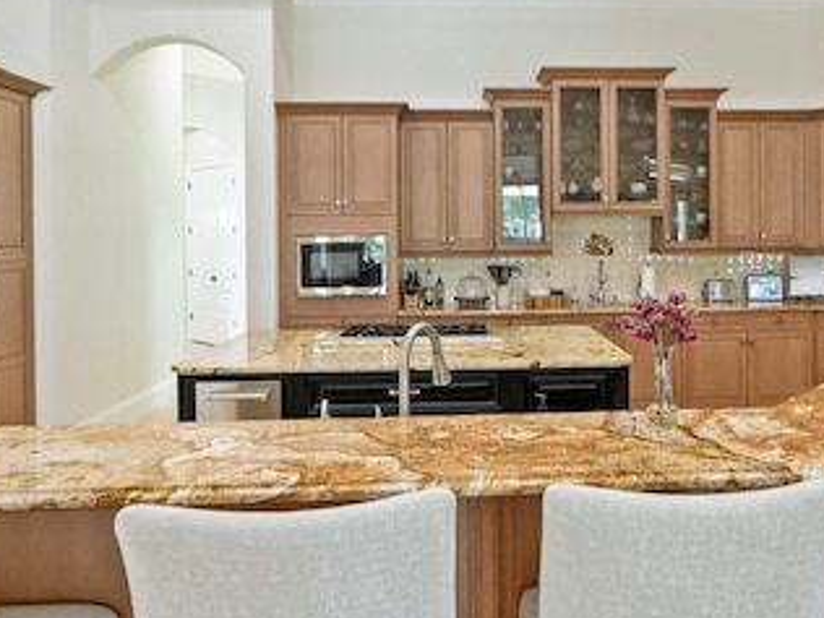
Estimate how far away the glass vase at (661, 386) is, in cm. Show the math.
Opposite edges: (665, 345), (661, 418)
Real size ≈ 17.3 cm
Apparent size = √((665 - 661)² + (418 - 345)²) = 73 px
Focal length ≈ 820 px
Distance from the camera = focal length · real size / apparent size = 820 · 17.3 / 73 = 194.3 cm
